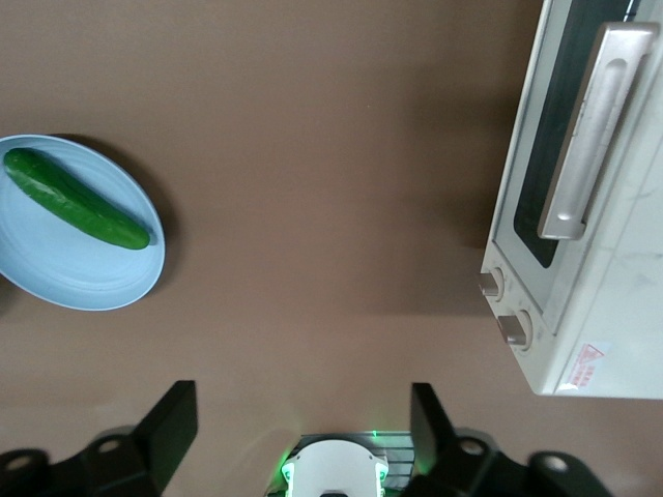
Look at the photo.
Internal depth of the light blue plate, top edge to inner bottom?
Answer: 18 mm
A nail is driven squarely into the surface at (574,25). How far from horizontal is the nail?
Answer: 6°
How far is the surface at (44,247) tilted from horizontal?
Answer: 3°
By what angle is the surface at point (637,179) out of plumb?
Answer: 79°
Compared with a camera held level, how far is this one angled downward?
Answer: 61°
